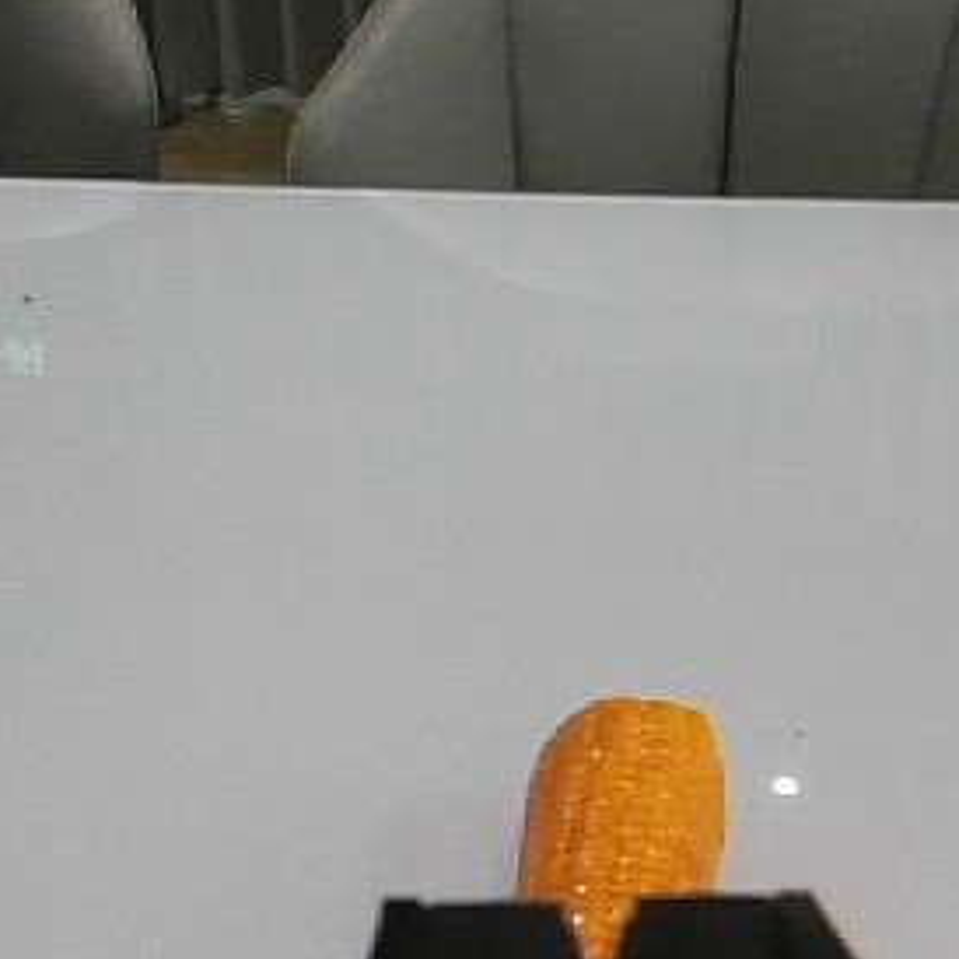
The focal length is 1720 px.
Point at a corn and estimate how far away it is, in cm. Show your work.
Position in the image: (628, 785)
Opposite edges: (522, 840), (717, 866)
Size in pixels = sqrt((717 - 522)^2 + (866 - 840)^2) = 197 px
True size: about 4.0 cm
Depth = focal length * true size / size in pixels = 1720 * 4.0 / 197 = 34.9 cm
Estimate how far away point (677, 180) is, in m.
1.062
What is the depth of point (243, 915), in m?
0.391
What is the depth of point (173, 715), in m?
0.462
